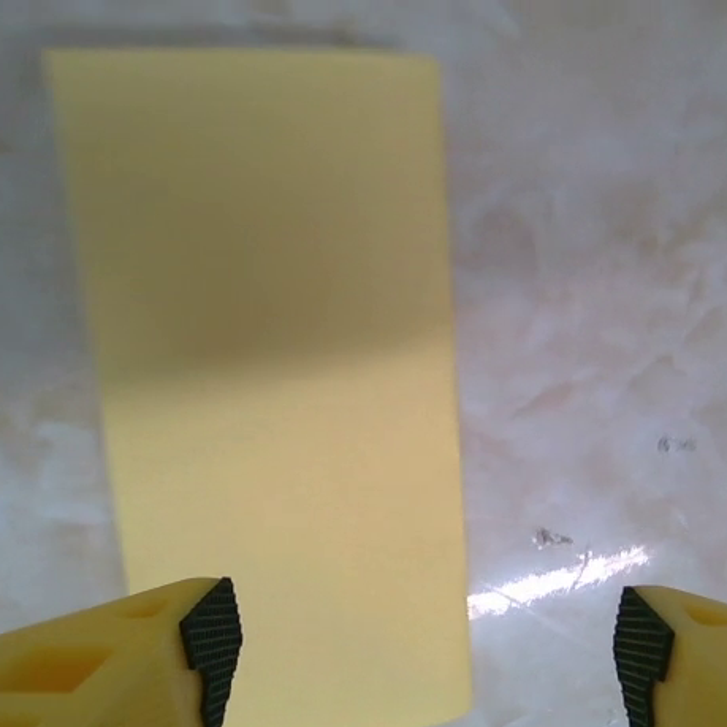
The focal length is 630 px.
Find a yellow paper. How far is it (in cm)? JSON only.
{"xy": [255, 190], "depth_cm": 17.0}
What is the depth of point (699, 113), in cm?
20.5
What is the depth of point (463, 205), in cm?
19.3
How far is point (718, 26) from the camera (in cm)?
20.4
